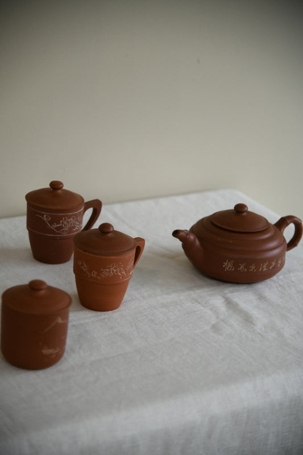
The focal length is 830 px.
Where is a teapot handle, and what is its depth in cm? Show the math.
Position in the image: (297, 229)
Opposite edges: (286, 216), (296, 245)
Span in pixels = sqrt((296 - 286)^2 + (245 - 216)^2) = 31 px
Physical span ≈ 4.6 cm
Depth = focal length * physical span / span in pixels = 830 * 4.6 / 31 = 123.2 cm
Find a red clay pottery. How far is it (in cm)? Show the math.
Position in the image: (238, 244)
Opposite edges: (182, 245), (297, 243)
Span in pixels = sqrt((297 - 182)^2 + (245 - 243)^2) = 115 px
Physical span ≈ 16.2 cm
Depth = focal length * physical span / span in pixels = 830 * 16.2 / 115 = 116.9 cm
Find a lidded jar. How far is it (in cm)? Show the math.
Position in the image: (104, 266)
Opposite edges: (95, 309), (112, 225)
Span in pixels = sqrt((112 - 95)^2 + (309 - 225)^2) = 86 px
Physical span ≈ 10.9 cm
Depth = focal length * physical span / span in pixels = 830 * 10.9 / 86 = 105.2 cm
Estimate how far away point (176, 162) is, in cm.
153.7
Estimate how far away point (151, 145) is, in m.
1.493
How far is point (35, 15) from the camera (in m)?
1.284
